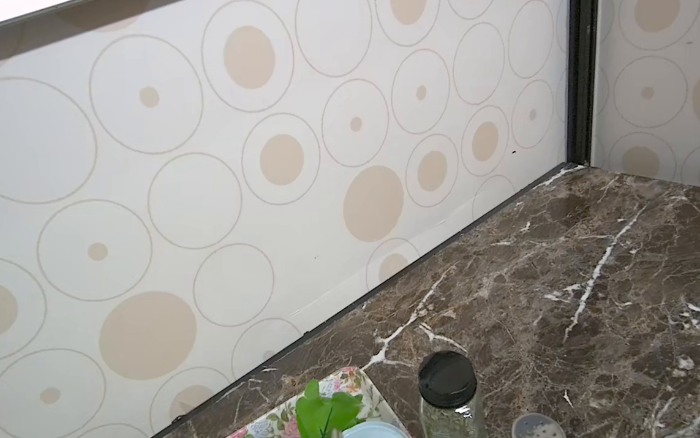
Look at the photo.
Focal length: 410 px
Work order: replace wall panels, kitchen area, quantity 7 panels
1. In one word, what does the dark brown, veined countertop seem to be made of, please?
Marble
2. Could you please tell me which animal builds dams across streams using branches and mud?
Beavers build dams across streams using branches and mud.
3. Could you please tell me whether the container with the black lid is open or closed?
It appears to be closed, with its lid on.
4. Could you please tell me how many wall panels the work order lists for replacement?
The work order lists 7 panels for replacement.
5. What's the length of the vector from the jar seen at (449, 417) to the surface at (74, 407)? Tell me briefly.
Straight-line distance, the jar seen at (449, 417) to the surface at (74, 407): 41.2 cm.
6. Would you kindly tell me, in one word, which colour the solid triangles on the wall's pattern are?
Circles
